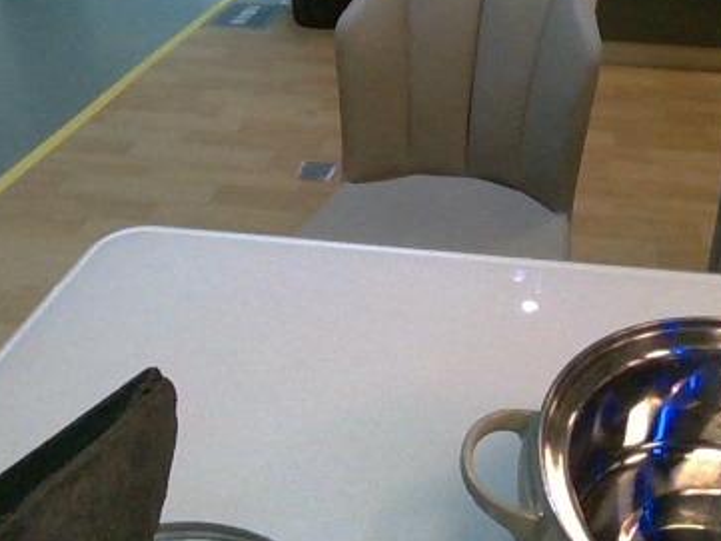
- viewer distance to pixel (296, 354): 69 cm.
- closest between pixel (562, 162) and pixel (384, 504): Pixel (384, 504).
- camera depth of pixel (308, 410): 63 cm.
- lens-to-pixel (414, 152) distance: 158 cm.
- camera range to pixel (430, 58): 148 cm.
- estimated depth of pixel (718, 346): 45 cm.
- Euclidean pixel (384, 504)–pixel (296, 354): 18 cm.
